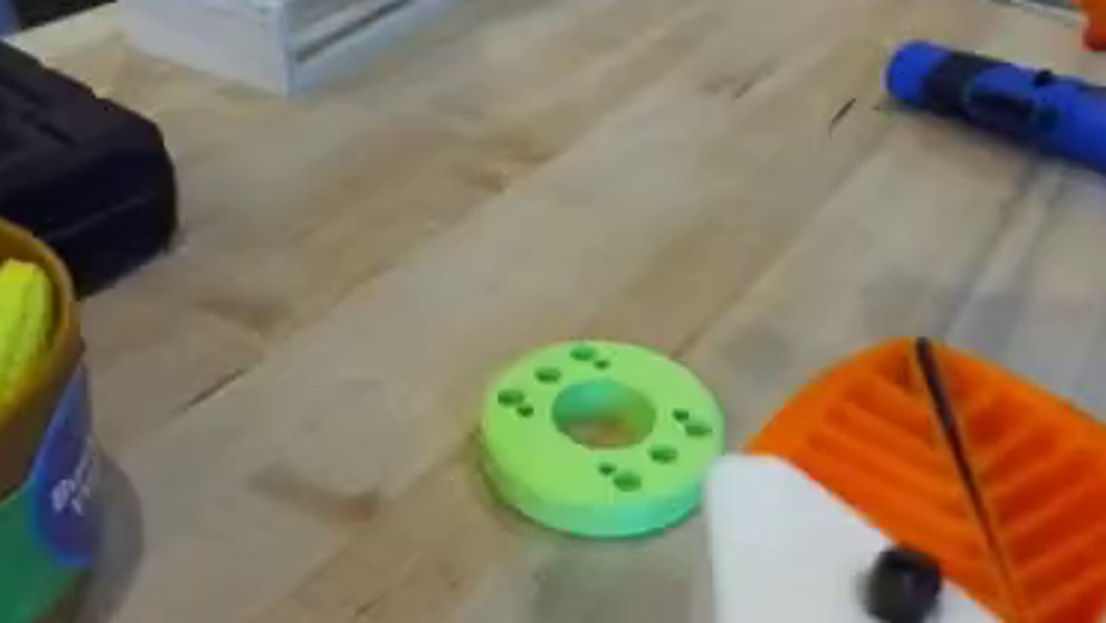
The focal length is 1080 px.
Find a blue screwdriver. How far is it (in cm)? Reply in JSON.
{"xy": [1068, 111], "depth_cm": 61.4}
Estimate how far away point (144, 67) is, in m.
0.605
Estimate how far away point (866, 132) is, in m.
0.643
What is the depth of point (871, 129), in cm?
64.7
